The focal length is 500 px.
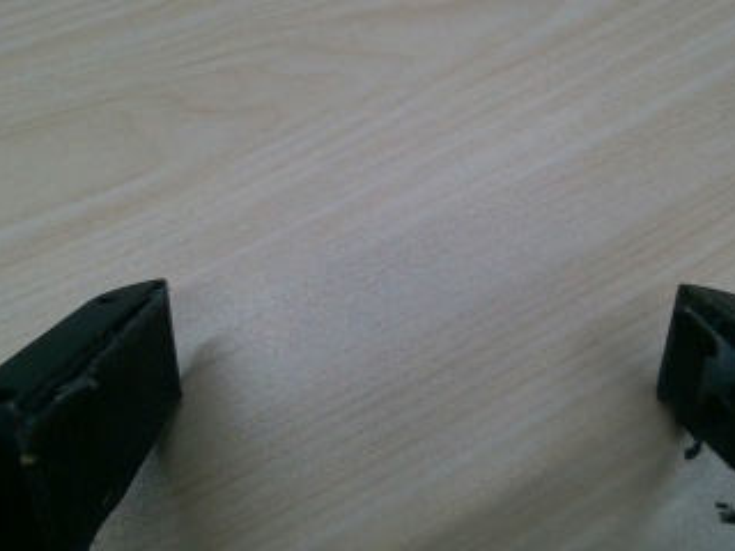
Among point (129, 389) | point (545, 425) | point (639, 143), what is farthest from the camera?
point (639, 143)

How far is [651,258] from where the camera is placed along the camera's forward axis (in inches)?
4.31

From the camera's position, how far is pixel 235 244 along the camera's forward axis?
0.374ft

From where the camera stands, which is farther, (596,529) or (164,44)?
(164,44)

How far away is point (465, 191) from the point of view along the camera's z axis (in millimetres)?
118

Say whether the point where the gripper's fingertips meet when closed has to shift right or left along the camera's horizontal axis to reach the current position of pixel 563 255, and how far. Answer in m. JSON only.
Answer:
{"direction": "right", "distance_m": 0.033}

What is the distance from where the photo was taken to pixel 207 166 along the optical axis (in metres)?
0.123

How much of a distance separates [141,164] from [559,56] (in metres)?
0.115

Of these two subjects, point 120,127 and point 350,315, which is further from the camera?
point 120,127

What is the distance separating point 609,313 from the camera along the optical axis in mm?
105

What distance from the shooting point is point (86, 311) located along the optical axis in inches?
2.96

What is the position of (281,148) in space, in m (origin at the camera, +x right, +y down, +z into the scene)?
(-0.022, -0.032, 0.125)

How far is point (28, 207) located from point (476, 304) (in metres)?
0.108

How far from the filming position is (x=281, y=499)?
0.297 ft

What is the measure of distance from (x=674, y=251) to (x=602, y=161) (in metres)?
0.027

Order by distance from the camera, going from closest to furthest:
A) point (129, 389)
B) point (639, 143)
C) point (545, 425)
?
1. point (129, 389)
2. point (545, 425)
3. point (639, 143)

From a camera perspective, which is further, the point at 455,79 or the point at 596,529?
the point at 455,79

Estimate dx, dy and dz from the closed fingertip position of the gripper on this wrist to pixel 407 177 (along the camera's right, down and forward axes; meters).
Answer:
(-0.001, -0.031, 0.007)

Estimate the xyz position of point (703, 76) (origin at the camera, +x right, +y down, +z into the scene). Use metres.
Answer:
(0.091, -0.054, 0.133)

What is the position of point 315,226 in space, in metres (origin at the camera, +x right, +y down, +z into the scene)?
(-0.012, -0.011, 0.115)

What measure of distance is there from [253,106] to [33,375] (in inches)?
3.61

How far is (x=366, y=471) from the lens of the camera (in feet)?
0.303

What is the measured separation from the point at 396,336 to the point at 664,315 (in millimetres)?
57

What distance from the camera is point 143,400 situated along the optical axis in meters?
0.077

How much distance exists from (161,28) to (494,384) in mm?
135

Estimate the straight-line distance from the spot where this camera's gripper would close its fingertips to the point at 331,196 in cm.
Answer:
3.3

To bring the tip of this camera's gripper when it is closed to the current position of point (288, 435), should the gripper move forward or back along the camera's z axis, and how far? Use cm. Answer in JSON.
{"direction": "back", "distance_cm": 1.8}
